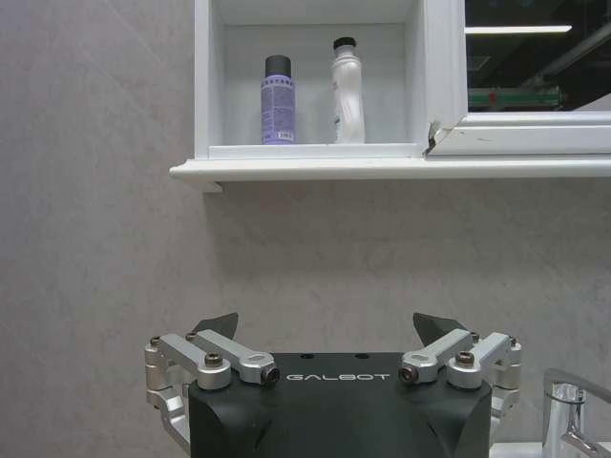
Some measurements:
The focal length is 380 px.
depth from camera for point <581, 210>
Close to 54.4 cm.

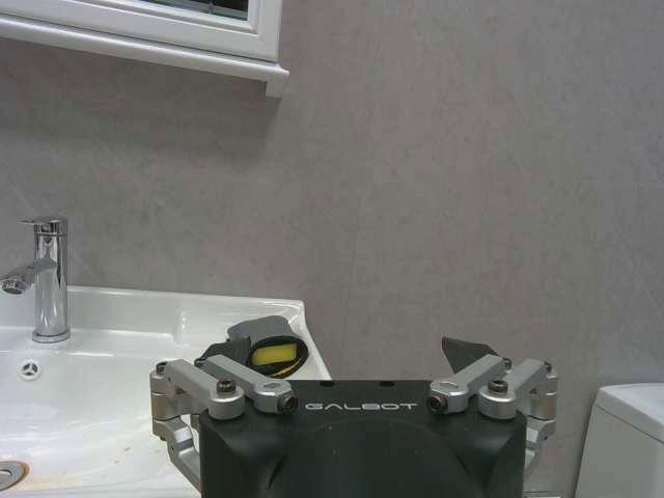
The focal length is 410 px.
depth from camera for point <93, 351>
Close to 61.4 cm.

